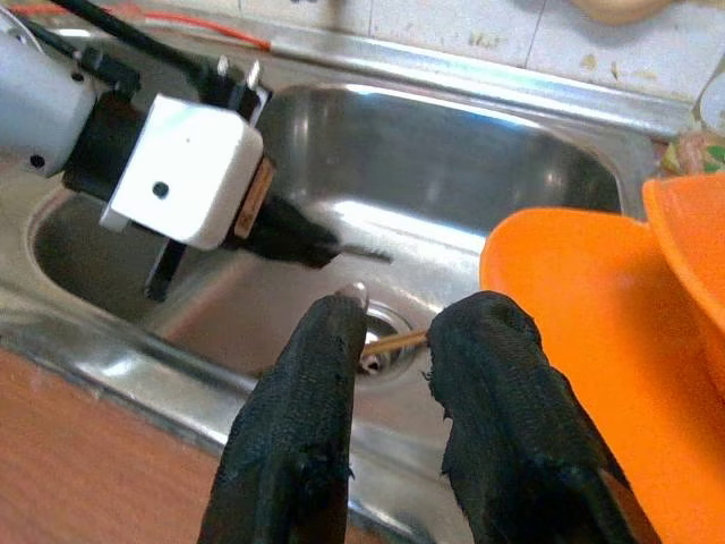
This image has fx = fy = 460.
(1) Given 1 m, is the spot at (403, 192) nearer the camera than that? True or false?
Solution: True.
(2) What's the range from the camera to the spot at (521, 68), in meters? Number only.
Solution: 0.489
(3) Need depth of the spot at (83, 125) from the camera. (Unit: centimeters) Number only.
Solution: 17.5
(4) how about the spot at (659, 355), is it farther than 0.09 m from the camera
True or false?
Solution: True.
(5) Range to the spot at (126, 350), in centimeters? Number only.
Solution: 18.4
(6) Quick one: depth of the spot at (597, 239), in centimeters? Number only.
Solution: 23.7
